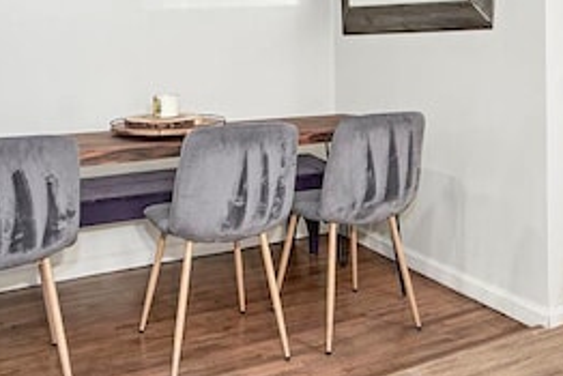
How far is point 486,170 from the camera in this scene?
9.49 feet

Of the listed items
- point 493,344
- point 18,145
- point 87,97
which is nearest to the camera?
point 18,145

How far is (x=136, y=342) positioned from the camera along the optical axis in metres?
2.60

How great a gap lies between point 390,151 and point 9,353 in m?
1.59

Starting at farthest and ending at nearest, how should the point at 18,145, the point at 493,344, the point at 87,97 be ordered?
the point at 87,97 → the point at 493,344 → the point at 18,145

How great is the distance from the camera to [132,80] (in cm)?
316

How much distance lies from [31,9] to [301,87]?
4.89ft

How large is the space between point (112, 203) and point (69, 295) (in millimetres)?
557

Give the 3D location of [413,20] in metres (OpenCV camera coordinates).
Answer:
(0.63, -0.81, 3.11)

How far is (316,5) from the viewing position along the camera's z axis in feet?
11.9

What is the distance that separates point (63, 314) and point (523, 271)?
1.89 meters

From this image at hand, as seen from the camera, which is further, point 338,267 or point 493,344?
point 338,267

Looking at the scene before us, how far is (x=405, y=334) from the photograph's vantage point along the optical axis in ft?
8.82

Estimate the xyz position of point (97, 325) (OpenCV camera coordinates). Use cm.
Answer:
(-75, 54, 274)

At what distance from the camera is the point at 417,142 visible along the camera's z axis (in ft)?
8.41

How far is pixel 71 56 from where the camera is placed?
2.99 m

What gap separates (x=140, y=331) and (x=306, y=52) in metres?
1.76

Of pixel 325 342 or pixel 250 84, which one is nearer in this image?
pixel 325 342

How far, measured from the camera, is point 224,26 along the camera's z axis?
3358 millimetres

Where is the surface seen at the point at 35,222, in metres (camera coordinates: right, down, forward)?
(-0.76, 0.10, 2.02)

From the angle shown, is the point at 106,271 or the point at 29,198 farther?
the point at 106,271

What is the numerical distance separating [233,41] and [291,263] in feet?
3.89

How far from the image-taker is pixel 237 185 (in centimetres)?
227
